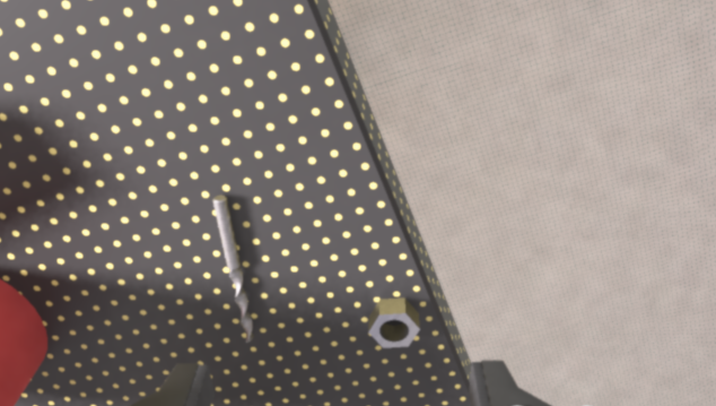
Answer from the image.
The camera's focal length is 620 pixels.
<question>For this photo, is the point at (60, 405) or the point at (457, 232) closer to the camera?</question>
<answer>the point at (60, 405)</answer>
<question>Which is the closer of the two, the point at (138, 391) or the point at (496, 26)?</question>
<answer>the point at (138, 391)</answer>
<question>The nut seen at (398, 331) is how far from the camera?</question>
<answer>about 27.9cm</answer>
